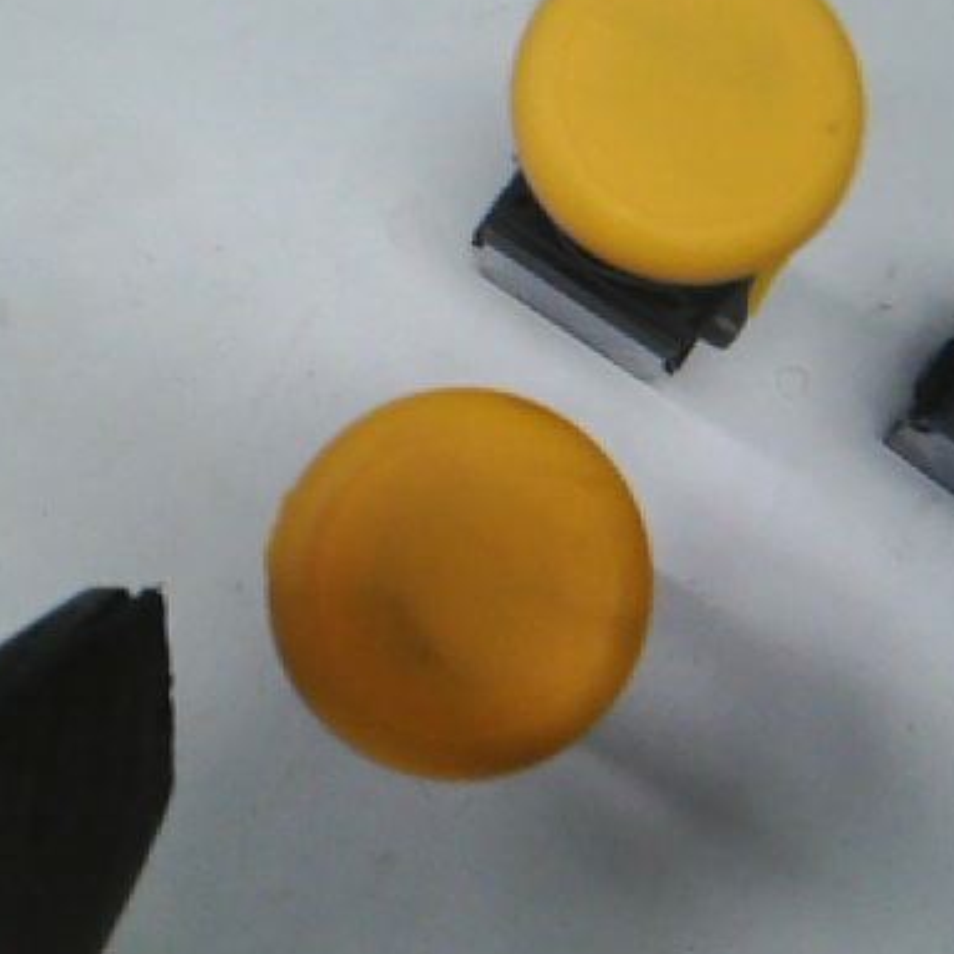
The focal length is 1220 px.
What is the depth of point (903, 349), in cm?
20.8
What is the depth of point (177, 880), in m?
0.184
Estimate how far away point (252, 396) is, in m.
0.196
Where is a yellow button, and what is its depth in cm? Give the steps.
Location: (460, 555)
Endpoints: (460, 391), (460, 776)
Span in pixels = 776 - 391 = 385 px
Actual span ≈ 3.8 cm
Distance = focal length * actual span / span in pixels = 1220 * 3.8 / 385 = 12.0 cm
